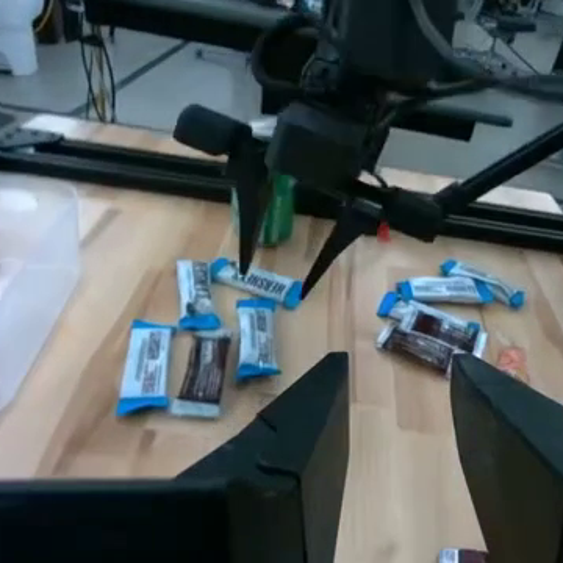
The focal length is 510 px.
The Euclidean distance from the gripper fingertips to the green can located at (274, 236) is 17 inches.
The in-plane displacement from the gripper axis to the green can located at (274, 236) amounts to 4 inches left and 3 inches down.
